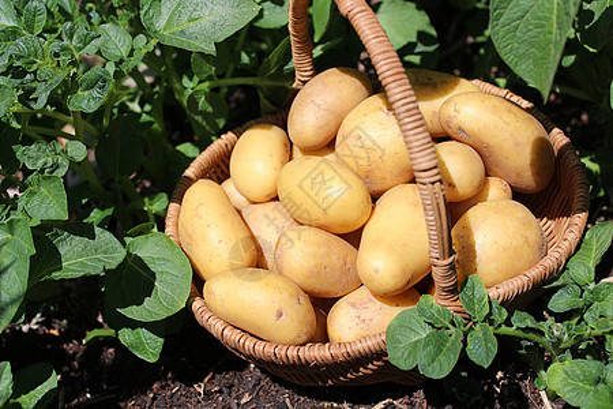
How much is the width of the yellow potato located at (501, 138)? Measure in inches. No need to be exact. Reply in plain English. Answer: 2 inches
I need the length of the pile of potatoes located at (361, 207). Measure in inches. No need to be exact. Reply in plain English. Answer: Roughly 11 inches at its longest.
Does a 2 inches opening suffice to grasp the green leaf located at (75, 252) across its width? Reply YES or NO. Answer: YES
I need the length of the yellow potato located at (501, 138). Measure in inches. No need to be exact. Reply in plain English. Answer: I'd guess 4 inches.
